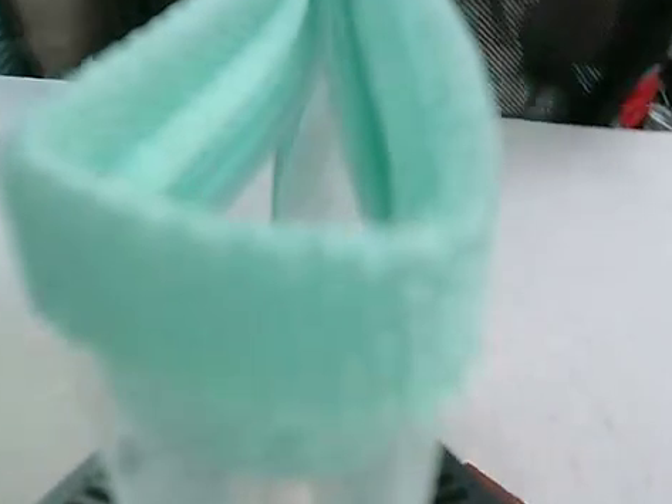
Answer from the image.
<question>Does the surface at x=661, y=233 appear closer to the camera than the surface at x=29, y=484 in this picture? Return JSON.</question>
<answer>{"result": false}</answer>
<question>Judge whether the surface at x=36, y=328 lies more than 46 centimetres away from the camera. Return JSON.</question>
<answer>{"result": false}</answer>
<question>From this vantage point, how far off is the surface at x=529, y=384? Give it in centimetres. Return JSON.</question>
<answer>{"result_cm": 30.9}</answer>
<question>Give me the depth of the surface at x=30, y=359. Give it in centimetres. Return JSON.</question>
<answer>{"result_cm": 28.1}</answer>
<question>From this vantage point, how far off is the surface at x=10, y=330? Give it in centimetres. Return JSON.</question>
<answer>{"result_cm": 29.2}</answer>
<question>If you measured straight from the surface at x=36, y=328 to the surface at x=46, y=386 with a ruler, what would you get? Give it in centimetres. Return JSON.</question>
<answer>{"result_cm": 3.5}</answer>
